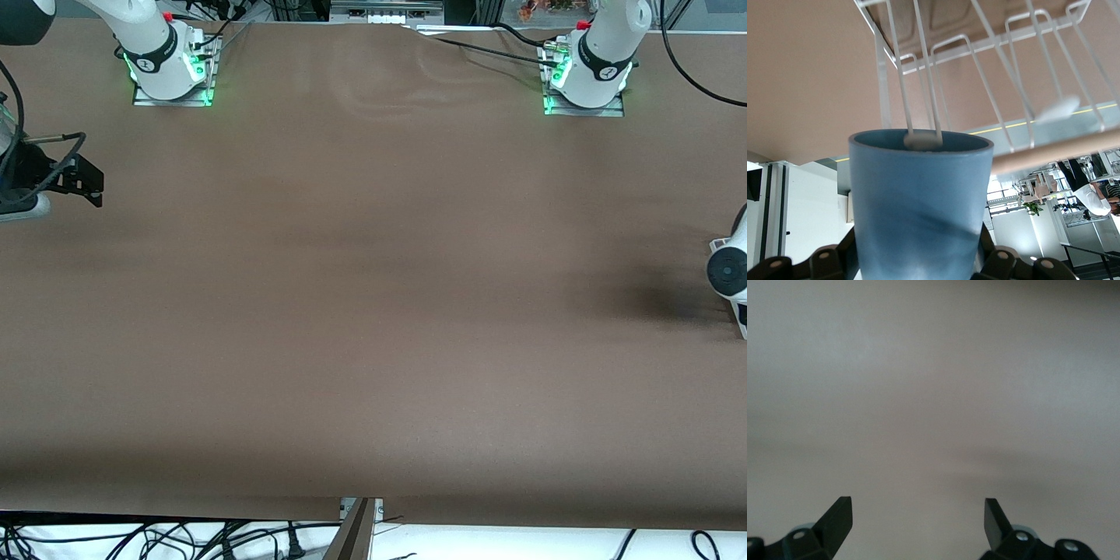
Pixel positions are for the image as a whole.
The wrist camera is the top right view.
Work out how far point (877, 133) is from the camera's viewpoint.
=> 14.1 cm
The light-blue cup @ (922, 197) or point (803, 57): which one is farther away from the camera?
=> point (803, 57)
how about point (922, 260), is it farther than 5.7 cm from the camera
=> yes
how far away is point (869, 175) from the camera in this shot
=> 9.3 cm
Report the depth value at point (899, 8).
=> 21.0 cm
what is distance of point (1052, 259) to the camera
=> 10.3 cm
